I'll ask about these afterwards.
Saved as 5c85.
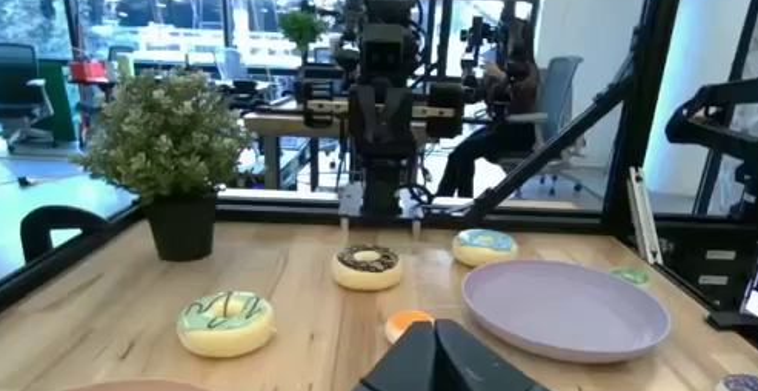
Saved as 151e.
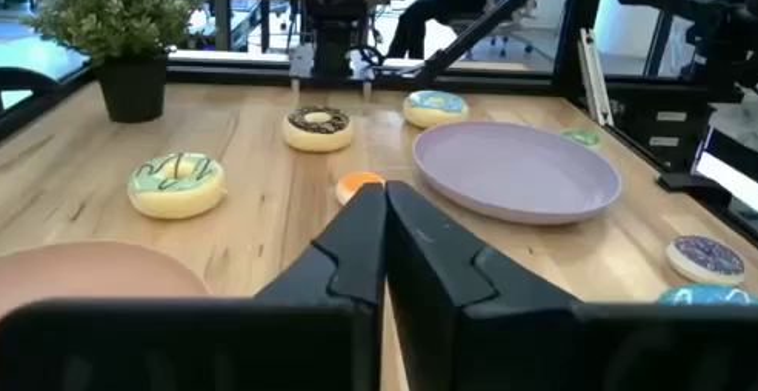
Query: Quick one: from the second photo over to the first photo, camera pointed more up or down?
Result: Up
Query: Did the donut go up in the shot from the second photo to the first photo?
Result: No
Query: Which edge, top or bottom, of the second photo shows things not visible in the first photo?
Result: Bottom
